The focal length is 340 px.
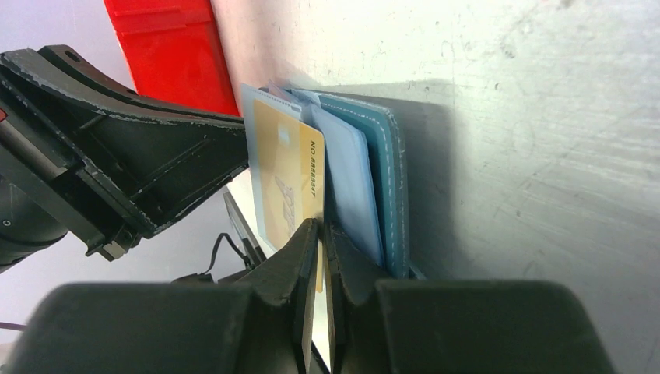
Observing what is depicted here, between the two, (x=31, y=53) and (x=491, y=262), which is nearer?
(x=491, y=262)

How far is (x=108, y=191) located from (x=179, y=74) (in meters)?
0.158

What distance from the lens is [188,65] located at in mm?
288

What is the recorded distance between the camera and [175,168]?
18.0 centimetres

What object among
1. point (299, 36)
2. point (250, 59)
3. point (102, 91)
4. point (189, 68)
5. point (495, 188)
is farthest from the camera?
point (189, 68)

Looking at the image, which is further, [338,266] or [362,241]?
[362,241]

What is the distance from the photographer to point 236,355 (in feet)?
0.115

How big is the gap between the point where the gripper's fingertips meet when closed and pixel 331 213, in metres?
0.014

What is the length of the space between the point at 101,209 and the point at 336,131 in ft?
0.432

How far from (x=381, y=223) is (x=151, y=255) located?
2.489 feet

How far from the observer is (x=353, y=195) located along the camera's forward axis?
0.112 metres

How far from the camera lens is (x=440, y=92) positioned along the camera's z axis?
0.078 m

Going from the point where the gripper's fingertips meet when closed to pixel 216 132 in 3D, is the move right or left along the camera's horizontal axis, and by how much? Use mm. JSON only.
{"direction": "left", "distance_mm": 56}

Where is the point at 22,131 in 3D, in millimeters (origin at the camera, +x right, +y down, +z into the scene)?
(-129, -23, 141)

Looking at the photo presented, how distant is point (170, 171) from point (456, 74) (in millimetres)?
156

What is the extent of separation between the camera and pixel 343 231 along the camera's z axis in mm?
126

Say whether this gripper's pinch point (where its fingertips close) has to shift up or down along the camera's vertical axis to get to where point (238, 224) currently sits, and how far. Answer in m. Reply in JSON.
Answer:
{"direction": "down", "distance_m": 0.052}

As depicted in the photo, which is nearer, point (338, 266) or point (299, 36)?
point (338, 266)

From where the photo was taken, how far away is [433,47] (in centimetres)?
7.5

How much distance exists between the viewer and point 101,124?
0.161 m

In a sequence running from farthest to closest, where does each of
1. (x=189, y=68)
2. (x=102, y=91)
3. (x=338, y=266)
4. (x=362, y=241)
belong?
(x=189, y=68) > (x=102, y=91) > (x=362, y=241) > (x=338, y=266)

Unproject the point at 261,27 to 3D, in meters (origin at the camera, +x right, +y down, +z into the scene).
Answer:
(-0.036, -0.086, 0.182)

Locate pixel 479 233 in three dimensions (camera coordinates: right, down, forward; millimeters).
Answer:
(36, 11, 80)

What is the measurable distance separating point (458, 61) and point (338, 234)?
7.1 centimetres

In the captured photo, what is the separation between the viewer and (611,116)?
0.159ft

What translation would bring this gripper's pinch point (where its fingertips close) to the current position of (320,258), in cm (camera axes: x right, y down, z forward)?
(0.0, 1.4, 0.3)

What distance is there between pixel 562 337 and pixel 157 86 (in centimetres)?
31.3
